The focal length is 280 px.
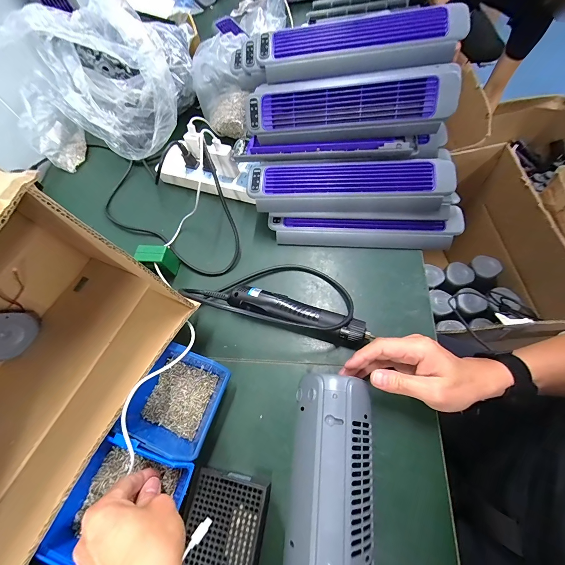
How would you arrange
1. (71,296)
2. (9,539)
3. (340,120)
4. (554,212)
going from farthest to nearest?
(554,212), (71,296), (340,120), (9,539)

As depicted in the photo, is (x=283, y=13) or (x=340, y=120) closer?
(x=340, y=120)

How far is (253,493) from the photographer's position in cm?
32.3

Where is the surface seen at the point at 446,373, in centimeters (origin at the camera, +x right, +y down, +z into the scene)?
(17.4, 9.6, 29.6)

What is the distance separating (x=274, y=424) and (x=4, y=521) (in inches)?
12.25

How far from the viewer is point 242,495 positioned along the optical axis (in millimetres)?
325

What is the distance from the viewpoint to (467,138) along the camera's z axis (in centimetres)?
100.0

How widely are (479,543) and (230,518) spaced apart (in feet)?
1.17

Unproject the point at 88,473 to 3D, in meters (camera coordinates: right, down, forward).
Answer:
(-0.237, 0.233, 0.343)

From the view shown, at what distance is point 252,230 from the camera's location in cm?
51.0

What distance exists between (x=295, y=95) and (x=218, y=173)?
19.3cm

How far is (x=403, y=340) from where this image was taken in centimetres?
31.7

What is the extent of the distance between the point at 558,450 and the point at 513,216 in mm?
638

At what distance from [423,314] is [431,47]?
15.22 inches

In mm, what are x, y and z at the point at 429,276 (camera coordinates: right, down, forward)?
(464, -18, 882)

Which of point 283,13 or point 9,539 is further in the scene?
point 283,13

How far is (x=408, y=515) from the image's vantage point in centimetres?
30.8

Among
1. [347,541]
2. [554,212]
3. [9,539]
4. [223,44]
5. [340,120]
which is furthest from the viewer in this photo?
[554,212]

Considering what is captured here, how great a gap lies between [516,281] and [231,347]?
2.676 feet

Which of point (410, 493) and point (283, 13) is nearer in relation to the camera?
point (410, 493)

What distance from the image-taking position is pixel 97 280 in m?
0.47

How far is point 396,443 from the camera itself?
334mm

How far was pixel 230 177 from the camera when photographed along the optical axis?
526 mm
